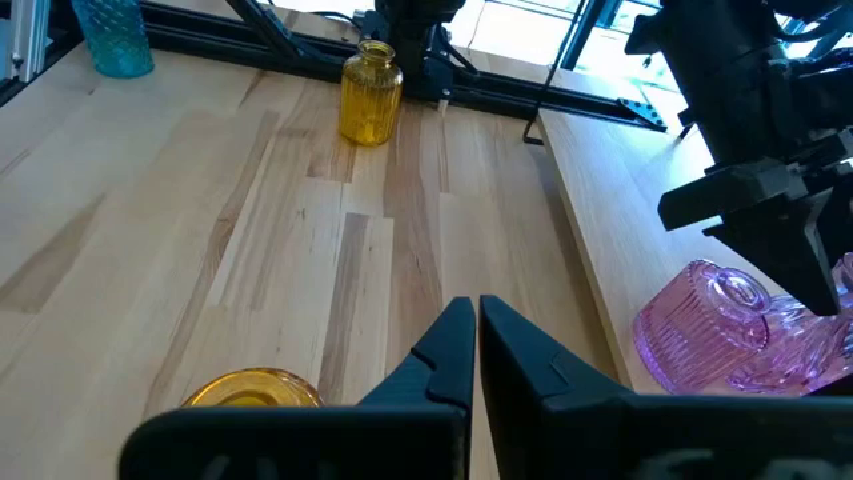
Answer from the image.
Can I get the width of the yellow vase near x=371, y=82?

~0.058 meters

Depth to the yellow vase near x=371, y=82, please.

~0.420 meters

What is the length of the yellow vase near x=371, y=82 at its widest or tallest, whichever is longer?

~0.102 meters

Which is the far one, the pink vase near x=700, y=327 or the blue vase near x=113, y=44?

the blue vase

